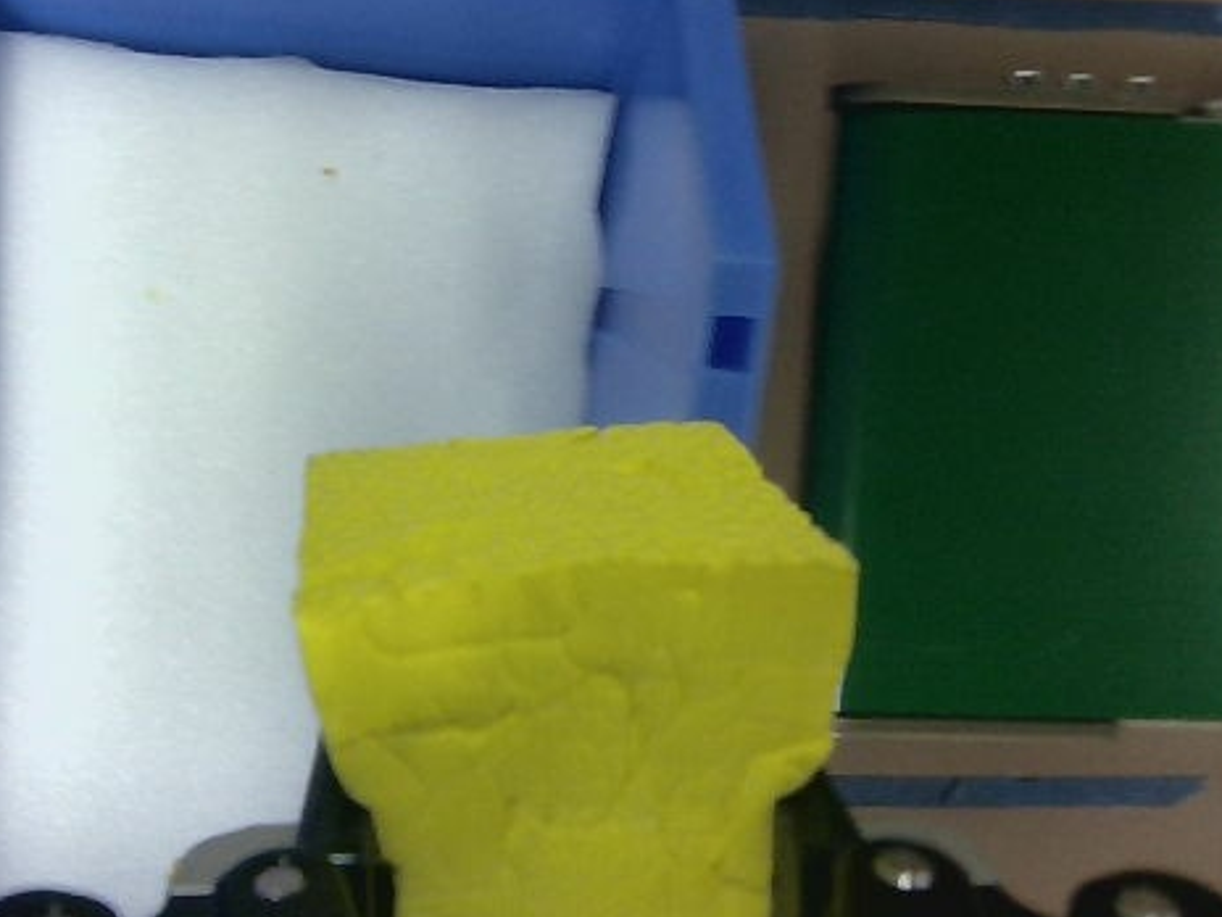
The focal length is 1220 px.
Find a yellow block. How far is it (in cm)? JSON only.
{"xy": [575, 636], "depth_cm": 12.5}
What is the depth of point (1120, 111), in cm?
28.8
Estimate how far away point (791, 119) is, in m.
0.36
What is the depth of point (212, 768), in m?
0.33
